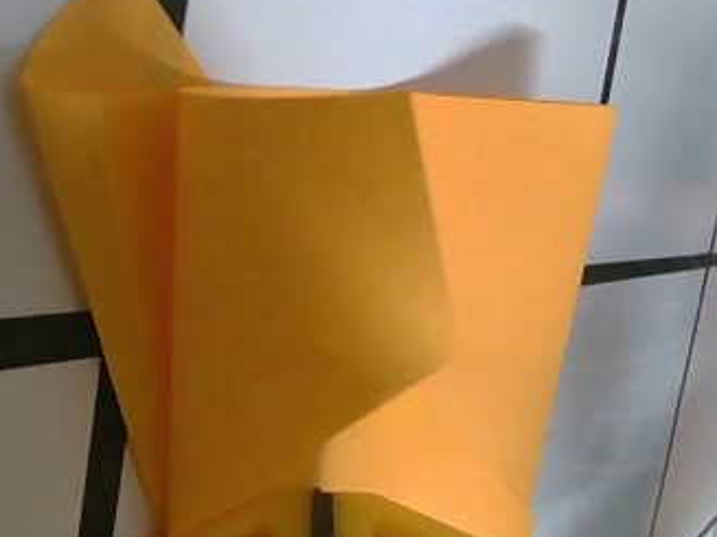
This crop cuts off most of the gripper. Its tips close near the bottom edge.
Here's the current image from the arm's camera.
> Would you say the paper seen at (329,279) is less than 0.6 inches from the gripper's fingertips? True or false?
false
